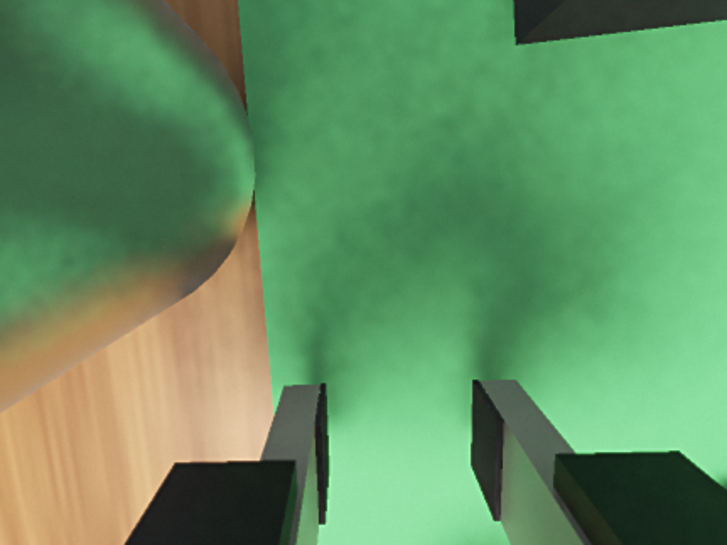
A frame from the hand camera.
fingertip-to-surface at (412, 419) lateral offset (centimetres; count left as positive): -0.5
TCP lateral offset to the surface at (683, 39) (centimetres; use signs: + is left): -6.5
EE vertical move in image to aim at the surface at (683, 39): up
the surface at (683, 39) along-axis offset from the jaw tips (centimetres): 1.4
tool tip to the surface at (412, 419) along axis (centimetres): 1.1
